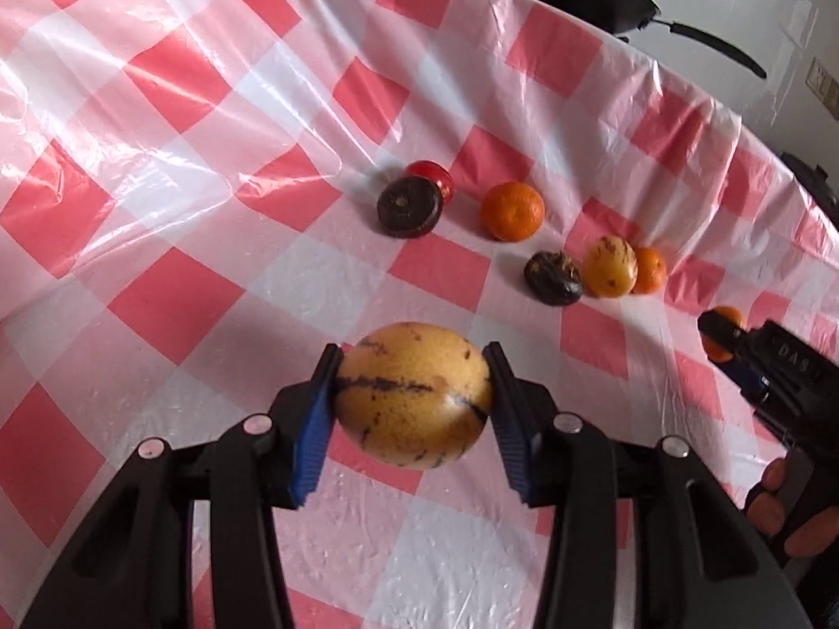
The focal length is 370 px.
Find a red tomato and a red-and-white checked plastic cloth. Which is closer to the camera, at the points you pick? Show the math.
Red tomato: at (435, 175), depth ~ 25.6 cm
Red-and-white checked plastic cloth: at (174, 299), depth ~ 15.8 cm
Depths: 15.8 < 25.6
Answer: red-and-white checked plastic cloth
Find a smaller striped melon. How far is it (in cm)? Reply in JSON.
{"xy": [609, 267], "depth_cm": 24.0}
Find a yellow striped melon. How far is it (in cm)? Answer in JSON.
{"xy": [414, 402], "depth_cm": 8.6}
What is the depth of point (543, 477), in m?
0.065
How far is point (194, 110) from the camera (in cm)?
17.3
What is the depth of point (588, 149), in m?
0.257
